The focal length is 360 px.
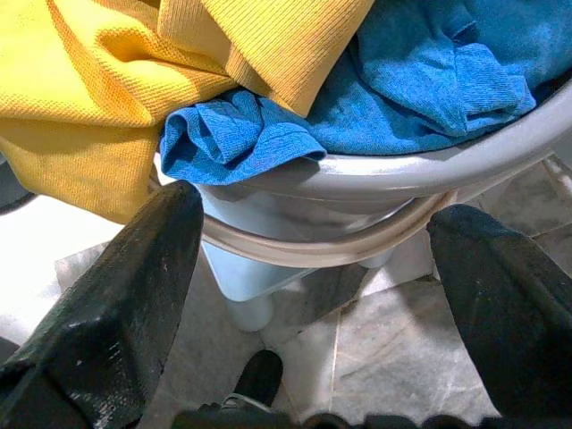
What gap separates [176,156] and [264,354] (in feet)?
1.977

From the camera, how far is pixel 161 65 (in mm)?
119

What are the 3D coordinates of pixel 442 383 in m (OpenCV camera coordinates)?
(0.291, 0.330, 0.656)

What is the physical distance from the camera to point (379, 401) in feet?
2.117

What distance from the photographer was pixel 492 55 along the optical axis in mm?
127

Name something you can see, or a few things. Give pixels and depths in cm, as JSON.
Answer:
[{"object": "blue cloth", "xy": [421, 80], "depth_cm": 12.4}]

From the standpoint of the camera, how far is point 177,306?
8.2 centimetres

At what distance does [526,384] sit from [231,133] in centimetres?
10.2

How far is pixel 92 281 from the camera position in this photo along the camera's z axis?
62 mm

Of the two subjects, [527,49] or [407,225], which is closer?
[527,49]

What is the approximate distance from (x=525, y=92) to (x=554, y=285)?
0.098 metres

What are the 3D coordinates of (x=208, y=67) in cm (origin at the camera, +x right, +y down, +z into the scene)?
(-2.8, -5.0, 12.6)

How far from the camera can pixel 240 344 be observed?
0.670 metres

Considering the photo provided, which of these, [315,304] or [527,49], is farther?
[315,304]

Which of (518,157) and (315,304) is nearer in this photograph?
(518,157)

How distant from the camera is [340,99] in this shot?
5.16 inches

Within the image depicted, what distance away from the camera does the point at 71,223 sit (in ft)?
2.456

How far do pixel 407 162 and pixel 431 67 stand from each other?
0.112 feet
